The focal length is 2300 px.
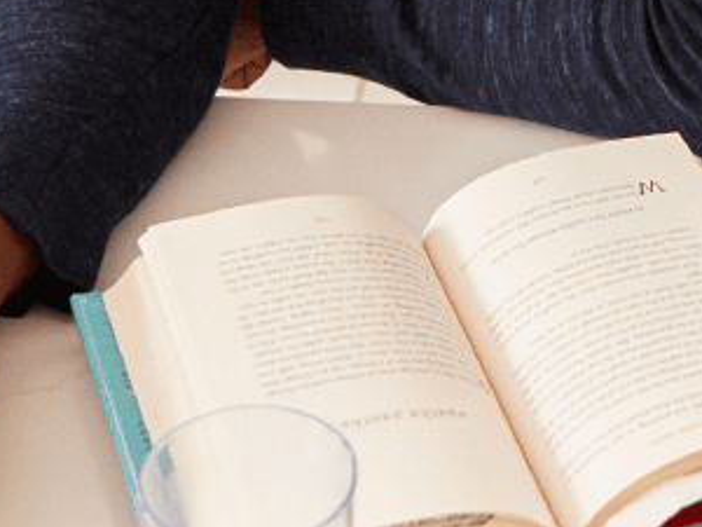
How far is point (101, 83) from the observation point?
0.96 meters

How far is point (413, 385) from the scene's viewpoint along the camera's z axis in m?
0.74

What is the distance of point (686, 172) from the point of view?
85cm

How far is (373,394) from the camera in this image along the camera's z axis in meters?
0.74

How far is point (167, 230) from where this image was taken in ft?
2.76

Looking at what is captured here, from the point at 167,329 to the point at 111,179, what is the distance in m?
0.14

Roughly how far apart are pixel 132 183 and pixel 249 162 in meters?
0.06

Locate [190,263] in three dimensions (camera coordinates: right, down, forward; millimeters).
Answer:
(-53, 0, 823)

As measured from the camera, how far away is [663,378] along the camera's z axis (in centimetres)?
73

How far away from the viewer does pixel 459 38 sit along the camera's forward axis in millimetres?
1024

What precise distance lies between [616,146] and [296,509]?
26 centimetres

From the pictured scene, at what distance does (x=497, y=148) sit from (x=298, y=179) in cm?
9

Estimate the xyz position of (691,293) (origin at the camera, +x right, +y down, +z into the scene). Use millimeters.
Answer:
(117, 10, 777)

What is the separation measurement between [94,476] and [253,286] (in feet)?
0.27

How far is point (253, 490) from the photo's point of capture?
2.15ft

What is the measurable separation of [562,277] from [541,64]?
21 cm

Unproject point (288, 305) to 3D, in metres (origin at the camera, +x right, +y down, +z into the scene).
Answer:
(-0.02, 0.01, 0.79)

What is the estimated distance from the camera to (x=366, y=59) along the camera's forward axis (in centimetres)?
109
